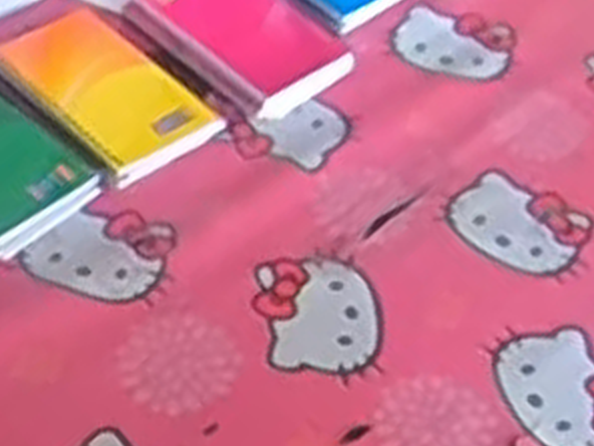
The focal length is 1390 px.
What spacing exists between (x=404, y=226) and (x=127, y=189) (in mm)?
171

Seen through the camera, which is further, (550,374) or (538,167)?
(538,167)

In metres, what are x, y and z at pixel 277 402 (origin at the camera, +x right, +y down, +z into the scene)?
(-0.010, 0.096, 0.741)

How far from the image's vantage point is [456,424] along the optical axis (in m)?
0.754

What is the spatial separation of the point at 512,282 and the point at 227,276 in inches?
6.95

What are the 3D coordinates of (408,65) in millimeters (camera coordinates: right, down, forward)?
(76, -109, 975)

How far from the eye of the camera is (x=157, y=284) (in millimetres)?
782

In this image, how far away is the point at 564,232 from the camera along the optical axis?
0.881 metres

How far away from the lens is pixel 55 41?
91.8cm

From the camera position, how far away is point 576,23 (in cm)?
103.8

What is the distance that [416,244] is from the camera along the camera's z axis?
33.59 inches

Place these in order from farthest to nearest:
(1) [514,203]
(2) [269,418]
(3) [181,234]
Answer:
(1) [514,203] > (3) [181,234] > (2) [269,418]

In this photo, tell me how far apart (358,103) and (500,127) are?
0.328 feet

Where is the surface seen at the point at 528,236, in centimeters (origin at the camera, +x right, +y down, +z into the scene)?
(14.2, 0.8, 87.3)

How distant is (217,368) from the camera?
74.9 centimetres

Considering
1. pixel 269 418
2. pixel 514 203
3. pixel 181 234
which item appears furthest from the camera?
pixel 514 203

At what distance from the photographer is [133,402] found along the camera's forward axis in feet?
2.389

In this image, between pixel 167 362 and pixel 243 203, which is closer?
pixel 167 362

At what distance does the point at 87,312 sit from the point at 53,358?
1.48 inches

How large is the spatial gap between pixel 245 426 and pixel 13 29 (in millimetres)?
350

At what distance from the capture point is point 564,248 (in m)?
0.870

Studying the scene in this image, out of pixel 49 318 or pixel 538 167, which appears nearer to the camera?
pixel 49 318

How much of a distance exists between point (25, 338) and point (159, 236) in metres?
0.108
